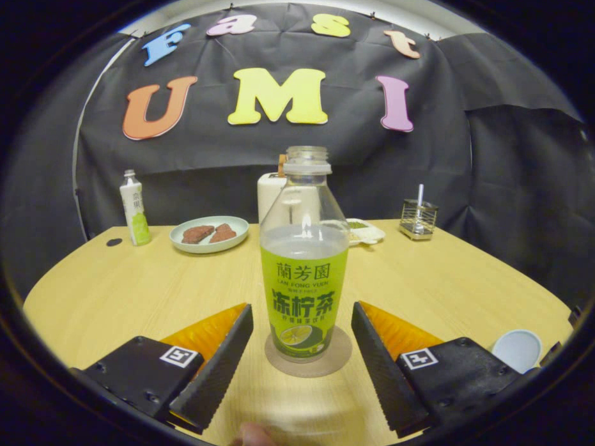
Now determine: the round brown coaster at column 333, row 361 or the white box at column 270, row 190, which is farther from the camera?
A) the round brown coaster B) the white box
B)
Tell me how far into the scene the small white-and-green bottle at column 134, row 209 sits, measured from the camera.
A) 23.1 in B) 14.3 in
B)
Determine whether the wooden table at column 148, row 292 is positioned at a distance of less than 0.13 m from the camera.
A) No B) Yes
A)
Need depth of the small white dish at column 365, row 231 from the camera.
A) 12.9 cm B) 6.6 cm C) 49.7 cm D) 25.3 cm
C)
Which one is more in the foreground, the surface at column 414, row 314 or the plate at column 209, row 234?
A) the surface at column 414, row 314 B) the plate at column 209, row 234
A)
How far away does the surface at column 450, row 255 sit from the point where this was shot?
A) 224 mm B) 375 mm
B)
